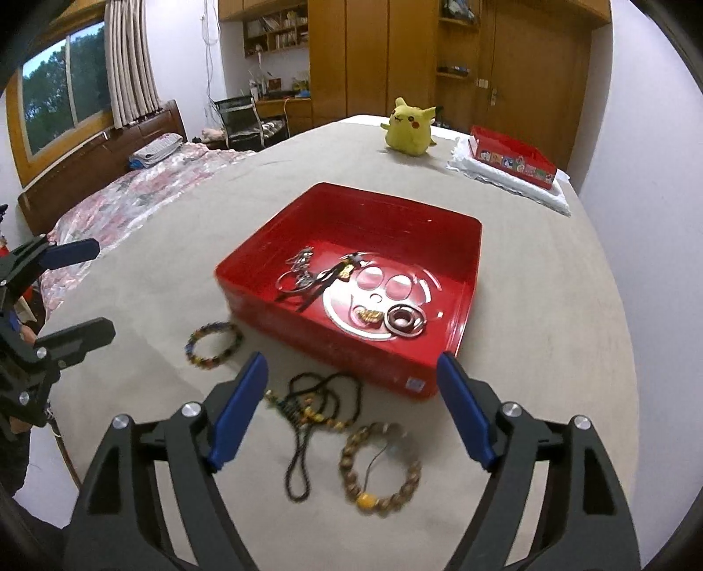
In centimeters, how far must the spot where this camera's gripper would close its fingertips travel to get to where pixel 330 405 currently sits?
12.4

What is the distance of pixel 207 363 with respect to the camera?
25.2 cm

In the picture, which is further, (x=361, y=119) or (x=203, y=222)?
(x=361, y=119)

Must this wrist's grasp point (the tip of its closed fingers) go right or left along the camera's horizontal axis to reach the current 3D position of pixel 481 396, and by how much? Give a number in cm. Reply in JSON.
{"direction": "right", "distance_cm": 4.4}

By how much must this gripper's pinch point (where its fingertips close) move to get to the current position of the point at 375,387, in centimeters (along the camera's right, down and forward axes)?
(2.1, 5.8, 11.5)

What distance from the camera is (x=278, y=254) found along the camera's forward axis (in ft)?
1.18

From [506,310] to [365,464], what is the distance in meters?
0.25

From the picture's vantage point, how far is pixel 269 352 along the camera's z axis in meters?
0.27

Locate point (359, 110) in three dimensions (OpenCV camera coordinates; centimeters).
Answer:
(5.7, -152.4, 195.8)

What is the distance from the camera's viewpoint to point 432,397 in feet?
0.76

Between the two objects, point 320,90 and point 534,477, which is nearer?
point 534,477

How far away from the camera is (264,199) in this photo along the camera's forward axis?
1.621ft

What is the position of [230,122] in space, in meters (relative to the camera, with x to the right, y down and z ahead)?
(-1.194, -1.613, 2.069)

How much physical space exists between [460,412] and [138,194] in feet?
7.06

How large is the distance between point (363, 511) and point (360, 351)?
14.0 cm

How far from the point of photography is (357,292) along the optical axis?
329 millimetres

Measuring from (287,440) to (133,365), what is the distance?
220 mm

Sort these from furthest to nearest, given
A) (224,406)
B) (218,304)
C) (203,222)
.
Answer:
(203,222), (218,304), (224,406)

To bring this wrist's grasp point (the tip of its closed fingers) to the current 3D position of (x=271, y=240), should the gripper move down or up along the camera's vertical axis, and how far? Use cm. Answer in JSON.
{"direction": "up", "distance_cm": 10.0}

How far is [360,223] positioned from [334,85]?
2224 millimetres

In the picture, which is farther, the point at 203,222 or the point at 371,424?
the point at 203,222

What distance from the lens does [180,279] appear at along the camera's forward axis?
13.59 inches

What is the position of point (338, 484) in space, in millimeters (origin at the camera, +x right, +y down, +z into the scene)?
(-12, 162, 180)

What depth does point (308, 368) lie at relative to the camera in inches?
10.18

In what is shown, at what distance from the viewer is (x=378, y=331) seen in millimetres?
289

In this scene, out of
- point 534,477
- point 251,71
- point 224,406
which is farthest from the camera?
point 251,71

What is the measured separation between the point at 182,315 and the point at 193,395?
118mm
